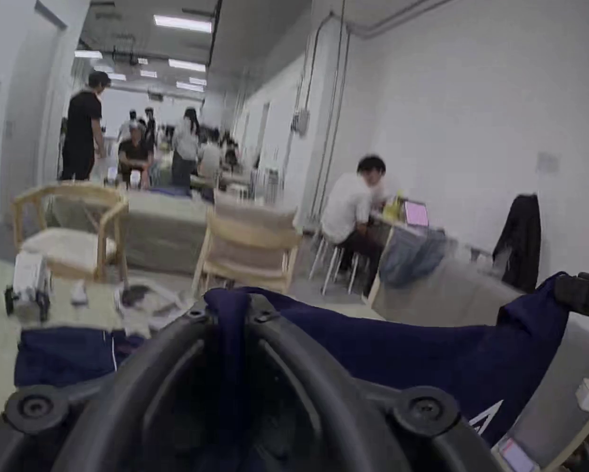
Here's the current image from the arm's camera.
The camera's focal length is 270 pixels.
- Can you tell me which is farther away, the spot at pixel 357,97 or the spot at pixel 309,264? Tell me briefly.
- I'd go with the spot at pixel 357,97.
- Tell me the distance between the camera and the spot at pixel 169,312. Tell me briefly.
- Roughly 74 centimeters from the viewpoint.
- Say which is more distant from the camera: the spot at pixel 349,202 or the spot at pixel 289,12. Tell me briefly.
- The spot at pixel 289,12 is farther.
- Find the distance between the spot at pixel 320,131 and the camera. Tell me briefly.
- Roughly 360 centimeters.
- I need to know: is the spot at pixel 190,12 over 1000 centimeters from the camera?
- No.
